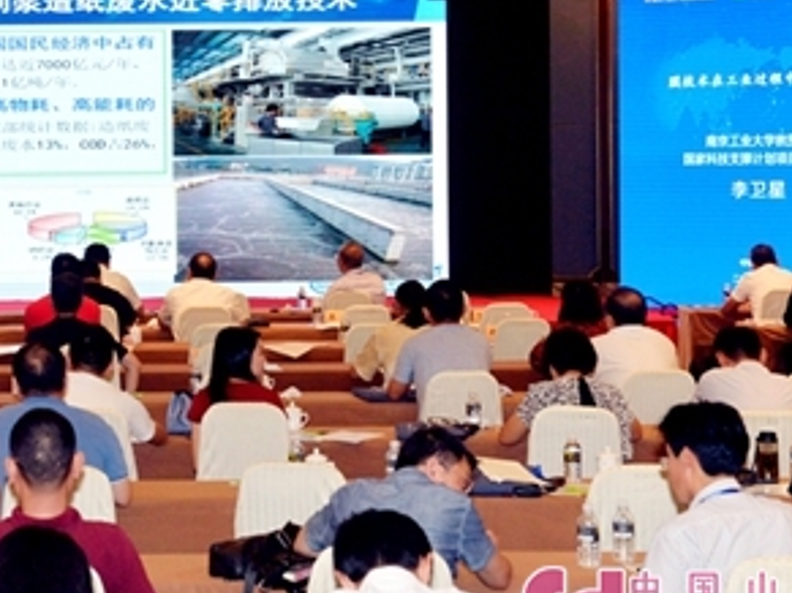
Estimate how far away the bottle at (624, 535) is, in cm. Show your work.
Endpoints: (623, 503), (623, 566)
True span ≈ 17.5 cm
Span in the image = 566 - 503 = 63 px
Focal length ≈ 2360 px
Depth = focal length · true span / span in the image = 2360 · 17.5 / 63 = 655.6 cm
